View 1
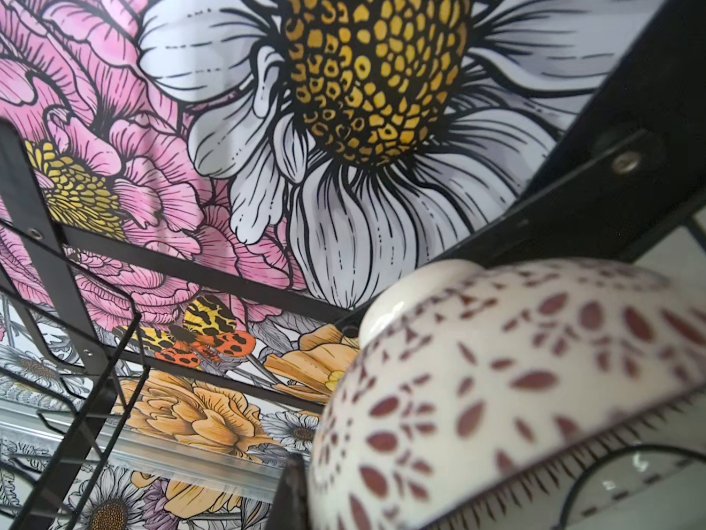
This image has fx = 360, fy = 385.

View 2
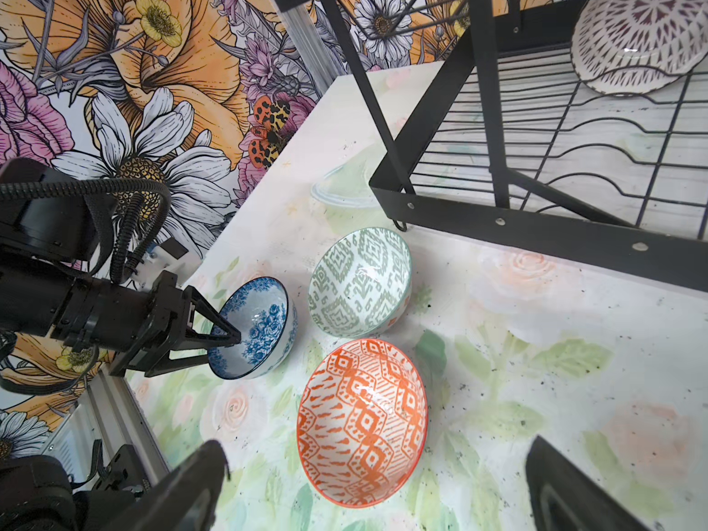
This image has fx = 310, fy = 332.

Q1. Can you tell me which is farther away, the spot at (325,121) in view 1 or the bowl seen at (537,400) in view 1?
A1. the spot at (325,121) in view 1

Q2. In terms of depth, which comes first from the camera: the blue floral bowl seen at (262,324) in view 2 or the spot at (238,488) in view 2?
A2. the spot at (238,488) in view 2

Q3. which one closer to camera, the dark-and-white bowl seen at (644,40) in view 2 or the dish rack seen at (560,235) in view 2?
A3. the dish rack

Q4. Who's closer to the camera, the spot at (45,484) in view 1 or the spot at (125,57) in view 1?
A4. the spot at (125,57) in view 1

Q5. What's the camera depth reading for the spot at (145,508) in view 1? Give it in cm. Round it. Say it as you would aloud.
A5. fifty-three centimetres

